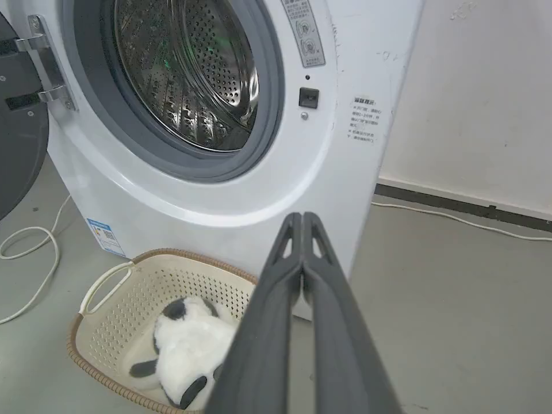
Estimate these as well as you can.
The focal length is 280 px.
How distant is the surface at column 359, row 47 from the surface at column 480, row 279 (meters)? 0.696 metres
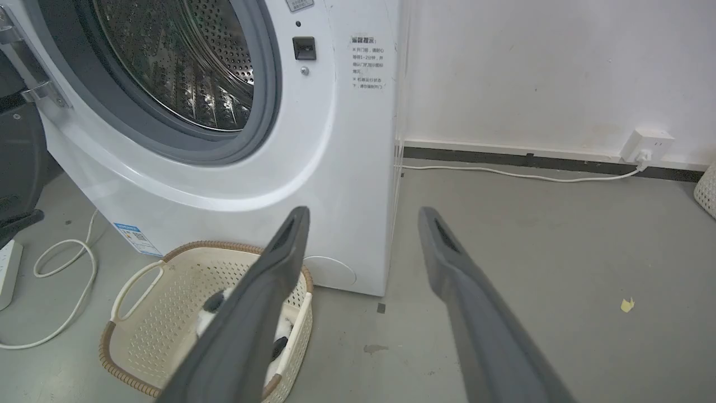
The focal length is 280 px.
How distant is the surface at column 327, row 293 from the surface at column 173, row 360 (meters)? 0.309 metres
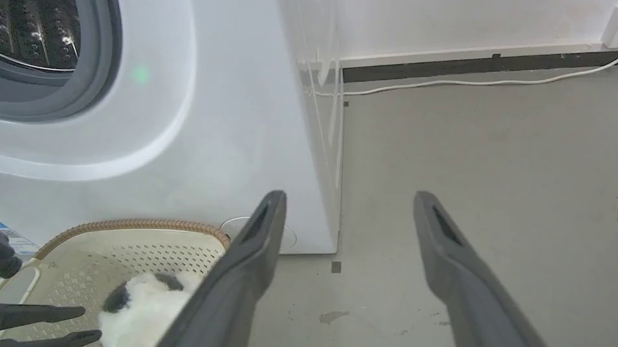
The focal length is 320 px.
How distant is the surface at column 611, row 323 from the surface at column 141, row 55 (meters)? 0.661 metres
